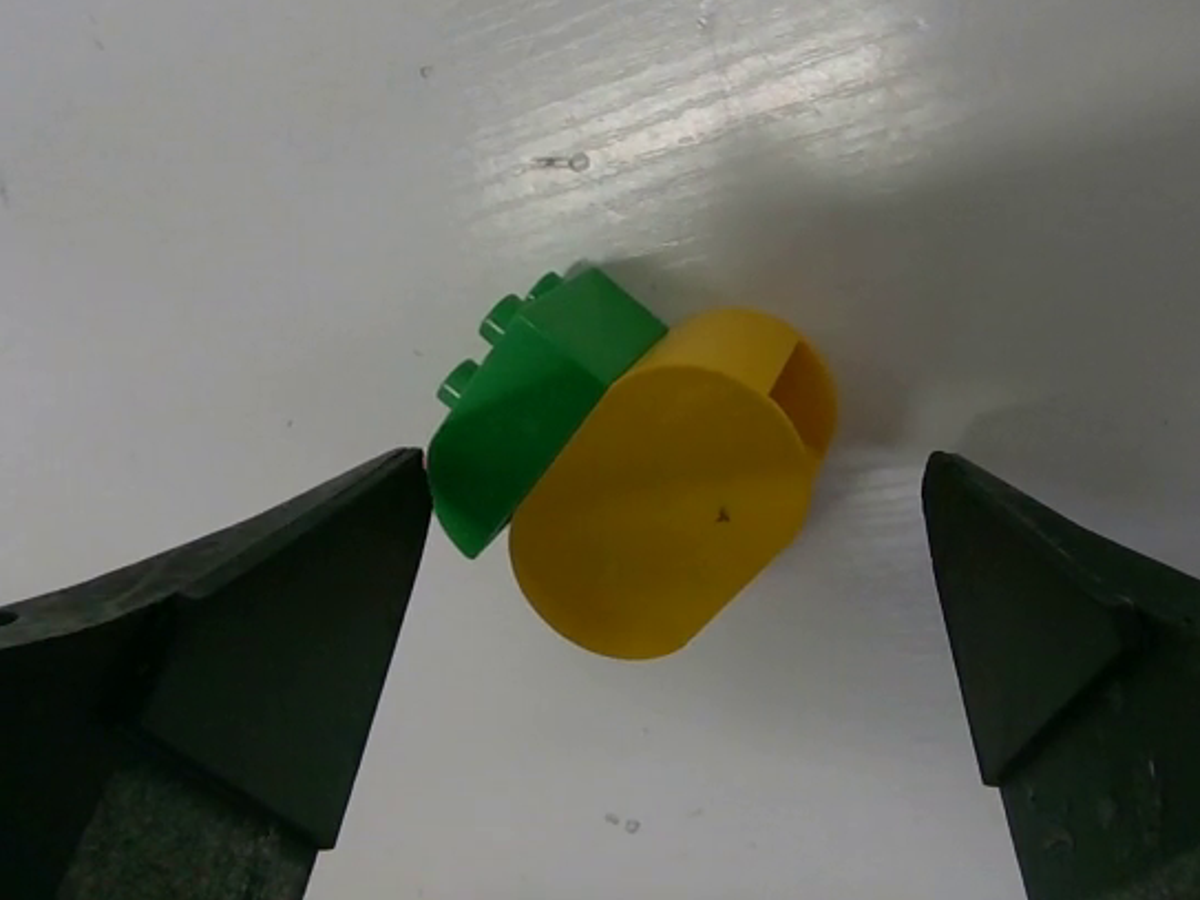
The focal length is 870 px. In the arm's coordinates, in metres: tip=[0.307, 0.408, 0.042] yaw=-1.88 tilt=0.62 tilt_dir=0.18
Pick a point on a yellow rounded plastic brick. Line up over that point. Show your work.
Yellow rounded plastic brick: pixel (679, 487)
Where the gripper would land: (672, 476)
Gap right in the picture ≈ 0.004 m
Gap up in the picture ≈ 0.002 m
Picture right, in the arm's axes = (cos(yaw), sin(yaw)) = (cos(-1.88), sin(-1.88)) = (-0.304, -0.953)
Picture up, in the arm's axes = (-sin(yaw), cos(yaw)) = (0.953, -0.304)
Move = gap right × picture right + gap up × picture up = 0.004 × (-0.304, -0.953) + 0.002 × (0.953, -0.304) = (0.001, -0.004) m
New position = tip + move = (0.307, 0.408) + (0.001, -0.004) = (0.308, 0.404) m
Length of the move = √(0.001² + (-0.004)²) = 0.004 m
Lined up before the move (within 0.02 m)? 0.004 < 0.02, so yes
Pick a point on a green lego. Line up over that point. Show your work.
Green lego: pixel (562, 339)
Where the gripper would land: (672, 476)
Gap right in the picture ≈ -0.016 m
Gap up in the picture ≈ 0.025 m
Picture right, in the arm's axes = (cos(yaw), sin(yaw)) = (cos(-1.88), sin(-1.88)) = (-0.304, -0.953)
Picture up, in the arm's axes = (-sin(yaw), cos(yaw)) = (0.953, -0.304)
Move = gap right × picture right + gap up × picture up = -0.016 × (-0.304, -0.953) + 0.025 × (0.953, -0.304) = (0.029, 0.008) m
New position = tip + move = (0.307, 0.408) + (0.029, 0.008) = (0.336, 0.416) m
Length of the move = √(0.029² + 0.008²) = 0.030 m
Lined up before the move (within 0.02 m)? 0.030 ≥ 0.02, so no
